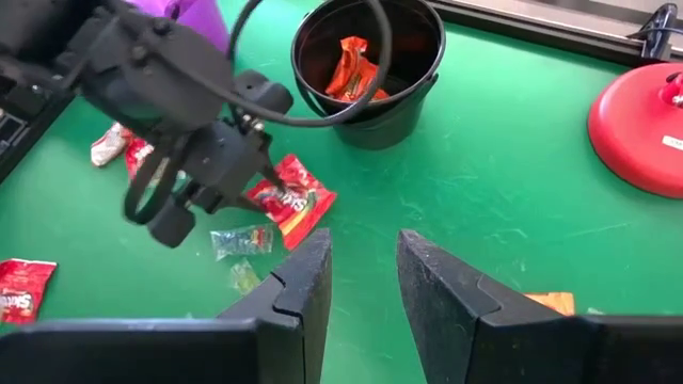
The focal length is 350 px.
Compared with the fingertips, the red candy packet at (297, 207) sits off to the side by 5.6 cm to the left.
Projected onto the approach axis, the distance from the fingertips to the red candy packet at (297, 207) comes to 25.4 cm.
